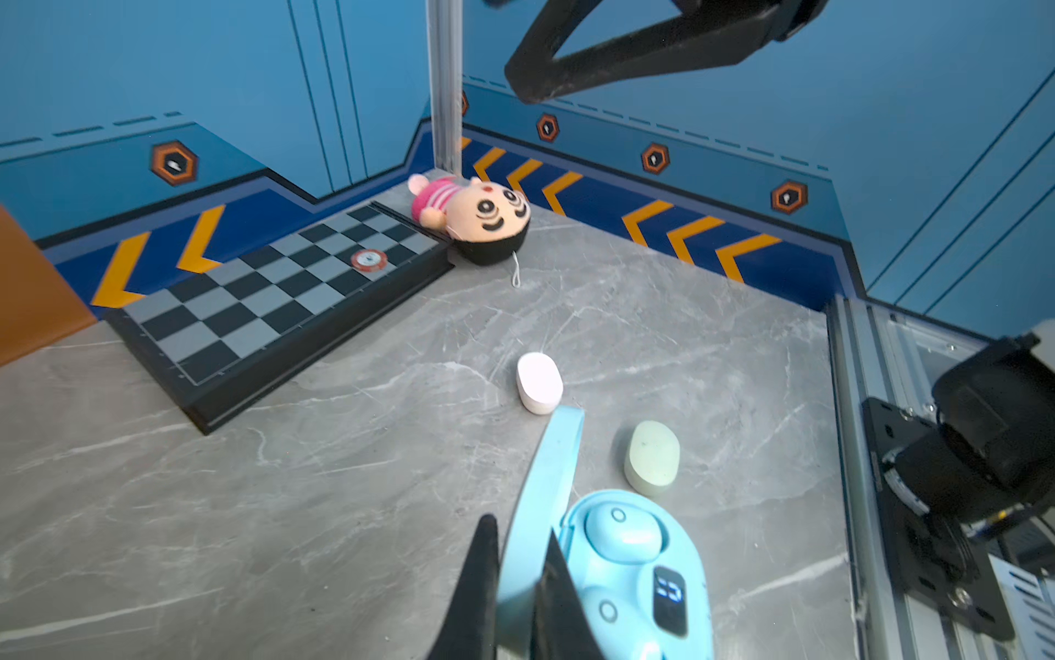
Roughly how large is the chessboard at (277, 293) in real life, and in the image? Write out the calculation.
Actual span ~ 31.5 cm
Edge pixels: (154, 377), (396, 212)
Span in the image = sqrt((396 - 154)**2 + (377 - 212)**2) = 293 px
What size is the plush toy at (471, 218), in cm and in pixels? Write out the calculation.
Actual span ~ 16.7 cm
Edge pixels: (415, 197), (524, 238)
Span in the image = sqrt((524 - 415)**2 + (238 - 197)**2) = 116 px
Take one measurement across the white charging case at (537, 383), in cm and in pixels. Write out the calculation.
Actual span ~ 4.4 cm
Edge pixels: (518, 390), (559, 376)
Span in the image = sqrt((559 - 518)**2 + (390 - 376)**2) = 43 px
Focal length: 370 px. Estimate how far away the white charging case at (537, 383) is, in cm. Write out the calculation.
Depth = focal length * actual span / span in the image = 370 * 4.4 / 43 = 37.9 cm
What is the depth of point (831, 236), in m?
0.530
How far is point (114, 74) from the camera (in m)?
0.354
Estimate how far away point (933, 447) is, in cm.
30.7
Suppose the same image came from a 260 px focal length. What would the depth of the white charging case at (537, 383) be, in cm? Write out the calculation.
Depth = focal length * actual span / span in the image = 260 * 4.4 / 43 = 26.6 cm
